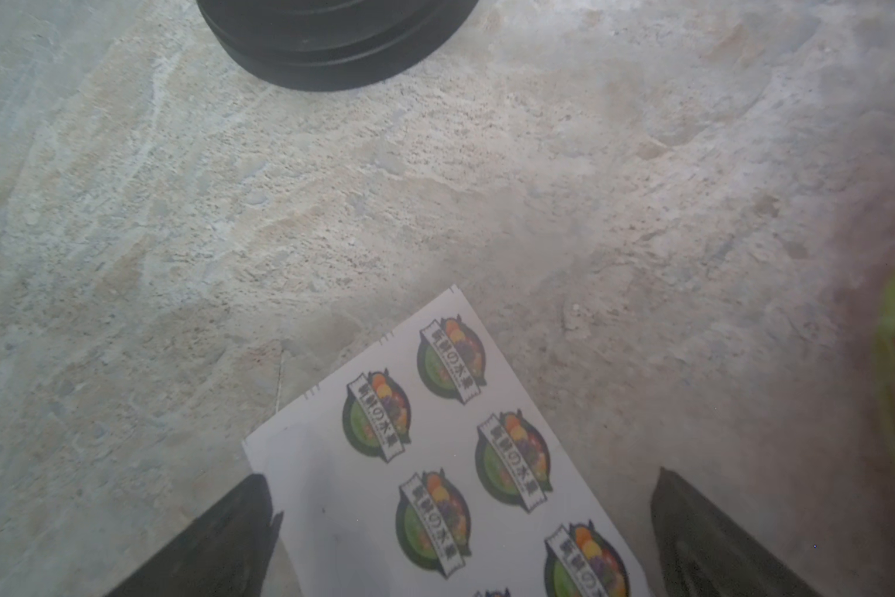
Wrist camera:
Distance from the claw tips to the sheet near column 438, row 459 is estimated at 1 centimetre.
